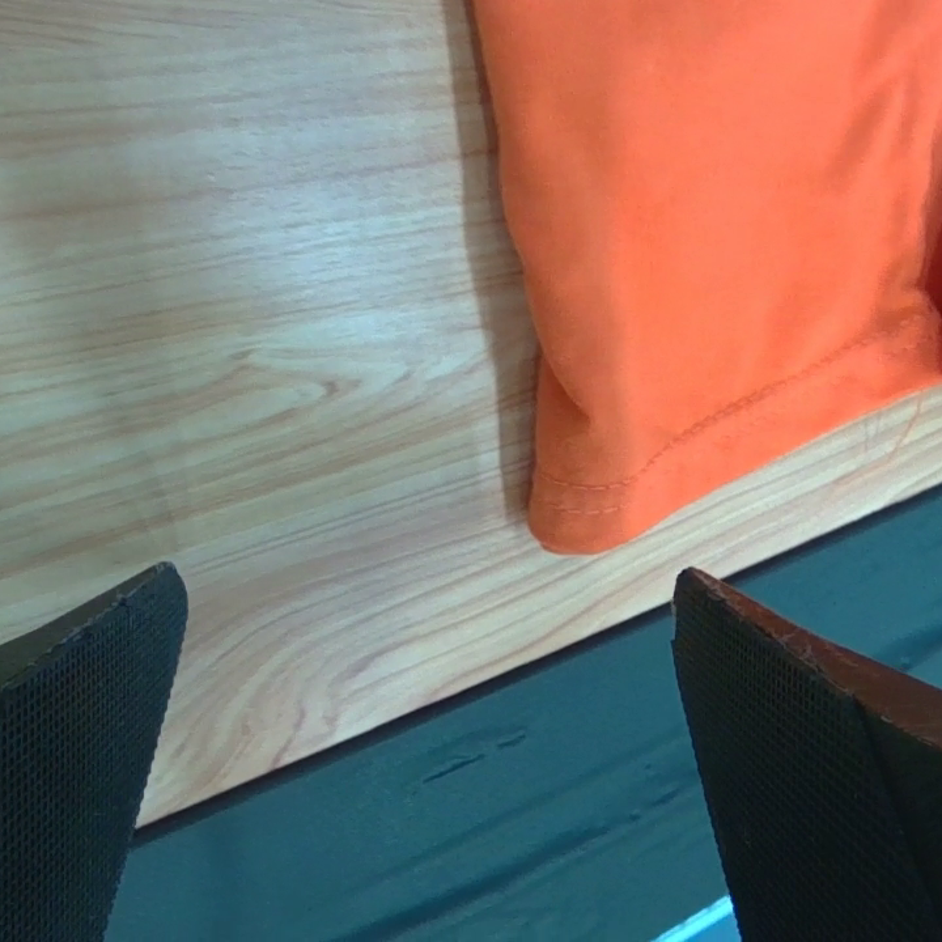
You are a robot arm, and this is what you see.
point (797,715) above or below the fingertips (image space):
below
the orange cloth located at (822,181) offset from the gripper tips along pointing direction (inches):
4
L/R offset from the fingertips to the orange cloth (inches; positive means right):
4
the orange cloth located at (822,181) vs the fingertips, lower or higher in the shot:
higher
